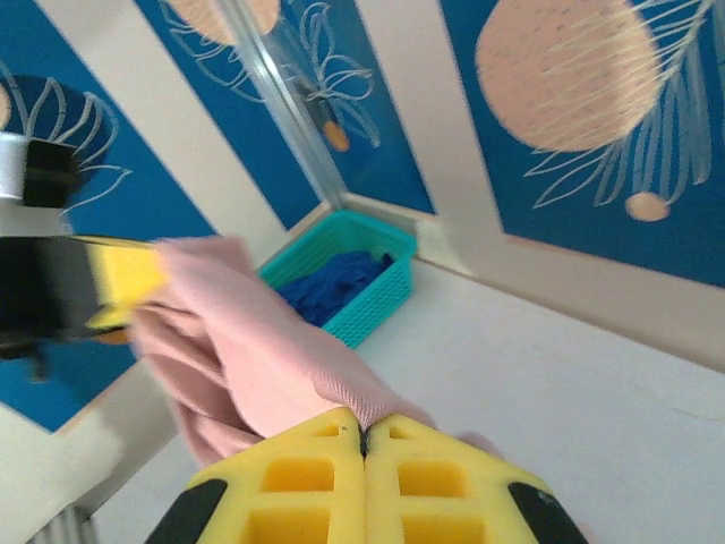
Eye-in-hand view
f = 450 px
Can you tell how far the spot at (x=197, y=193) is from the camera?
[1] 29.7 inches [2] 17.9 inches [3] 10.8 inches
[1]
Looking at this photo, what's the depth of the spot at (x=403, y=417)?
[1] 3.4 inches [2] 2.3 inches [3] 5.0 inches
[1]
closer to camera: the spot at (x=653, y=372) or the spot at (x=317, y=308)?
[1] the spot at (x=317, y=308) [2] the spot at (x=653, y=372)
[2]
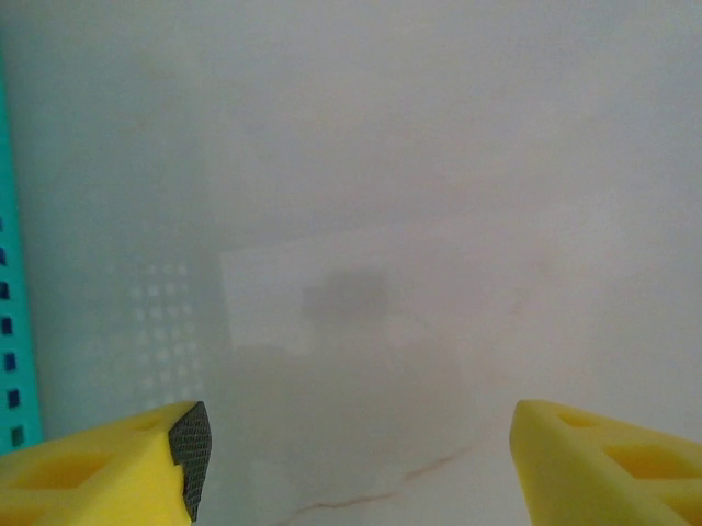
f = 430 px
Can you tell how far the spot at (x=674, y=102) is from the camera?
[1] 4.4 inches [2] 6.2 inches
[2]
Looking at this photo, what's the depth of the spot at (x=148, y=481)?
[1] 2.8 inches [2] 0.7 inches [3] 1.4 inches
[1]
